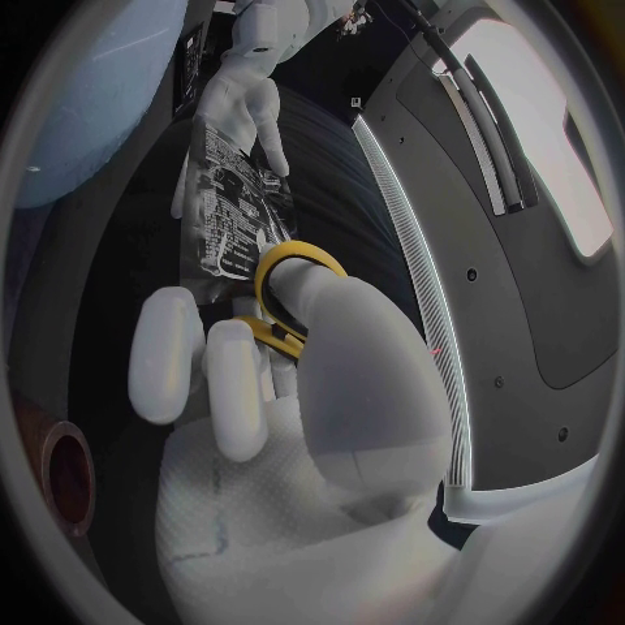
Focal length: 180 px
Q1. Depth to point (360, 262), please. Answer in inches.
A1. 42.3

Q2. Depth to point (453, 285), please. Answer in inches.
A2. 41.2

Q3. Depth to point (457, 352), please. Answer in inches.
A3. 38.5

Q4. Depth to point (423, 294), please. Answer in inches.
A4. 49.4

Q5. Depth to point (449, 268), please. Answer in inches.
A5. 42.3

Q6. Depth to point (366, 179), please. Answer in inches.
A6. 61.8

